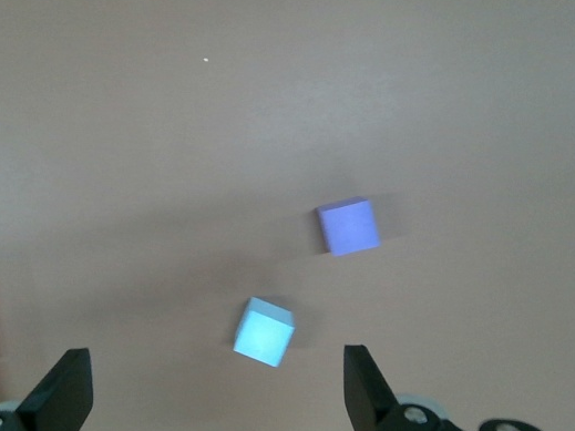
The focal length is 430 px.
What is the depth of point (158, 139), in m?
0.596
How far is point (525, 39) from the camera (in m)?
0.565
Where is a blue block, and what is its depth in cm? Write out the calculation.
Location: (267, 326)
Endpoints: (254, 358), (275, 306)
Apparent size = √((275 − 254)² + (358 − 306)²) = 56 px
Real size ≈ 7.3 cm
Distance from the camera = focal length × real size ÷ apparent size = 430 × 7.3 ÷ 56 = 56.1 cm
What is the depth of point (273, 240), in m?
0.603
